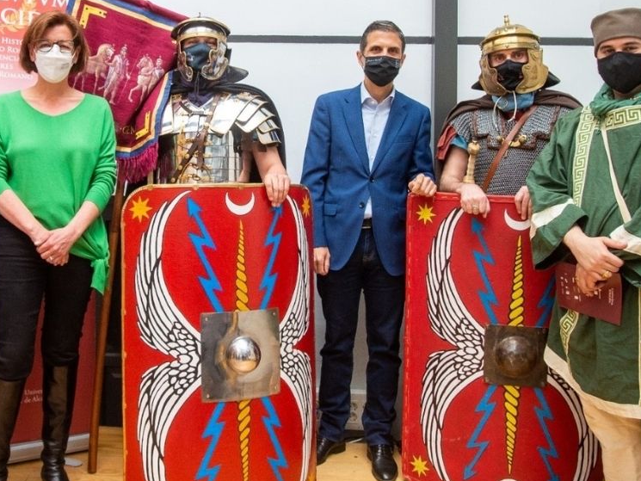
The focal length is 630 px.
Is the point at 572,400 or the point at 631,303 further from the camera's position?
the point at 572,400

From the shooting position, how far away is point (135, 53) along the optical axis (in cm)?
229

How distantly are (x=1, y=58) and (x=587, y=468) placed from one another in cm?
250

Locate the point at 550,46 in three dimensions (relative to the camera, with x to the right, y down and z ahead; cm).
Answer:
(97, -83, 288)

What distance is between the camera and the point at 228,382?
1768 millimetres

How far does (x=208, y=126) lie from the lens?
6.92 feet

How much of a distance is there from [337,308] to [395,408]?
555mm

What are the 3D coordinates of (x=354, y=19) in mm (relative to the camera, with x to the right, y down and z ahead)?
(138, -955, 2819)

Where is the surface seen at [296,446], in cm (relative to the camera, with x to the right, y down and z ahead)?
(-7, 62, 190)

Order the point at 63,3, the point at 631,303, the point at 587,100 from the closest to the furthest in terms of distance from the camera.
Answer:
the point at 631,303 → the point at 63,3 → the point at 587,100

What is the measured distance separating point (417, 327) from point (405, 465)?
504 mm

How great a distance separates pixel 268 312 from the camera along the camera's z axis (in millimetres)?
1829

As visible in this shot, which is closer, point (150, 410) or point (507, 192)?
point (150, 410)

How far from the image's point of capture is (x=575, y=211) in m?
1.79

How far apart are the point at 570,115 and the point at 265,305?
106 centimetres

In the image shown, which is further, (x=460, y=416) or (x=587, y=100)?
(x=587, y=100)

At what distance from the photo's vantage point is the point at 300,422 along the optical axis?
1910 mm

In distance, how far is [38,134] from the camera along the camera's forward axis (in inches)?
71.7

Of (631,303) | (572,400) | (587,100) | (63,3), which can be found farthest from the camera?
(587,100)

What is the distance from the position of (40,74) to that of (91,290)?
2.47 feet

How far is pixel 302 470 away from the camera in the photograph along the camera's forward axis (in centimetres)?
194

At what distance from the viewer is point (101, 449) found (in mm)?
2413

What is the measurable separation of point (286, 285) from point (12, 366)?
34.0 inches
